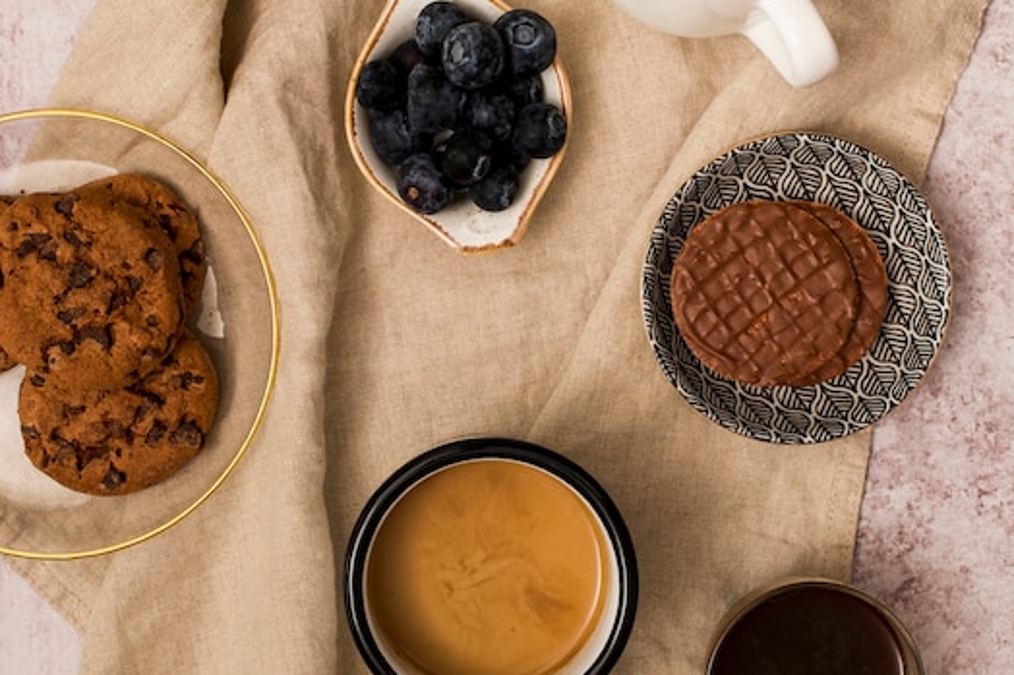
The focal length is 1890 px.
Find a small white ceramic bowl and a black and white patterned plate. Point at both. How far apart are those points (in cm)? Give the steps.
Small white ceramic bowl: at (382, 175), depth: about 58.1 cm
Black and white patterned plate: at (893, 242), depth: about 59.6 cm
Difference across the image: about 16.2 cm
Depth difference = 59.6 - 58.1 = 1.5 cm
Straight-line distance = sqrt(difference across the image^2 + depth difference^2) = sqrt(16.2^2 + 1.5^2) = 16.3 cm
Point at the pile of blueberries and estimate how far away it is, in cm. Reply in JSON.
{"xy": [463, 107], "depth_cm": 56.7}
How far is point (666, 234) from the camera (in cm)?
58.7
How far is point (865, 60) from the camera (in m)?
0.598
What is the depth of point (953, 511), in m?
0.626
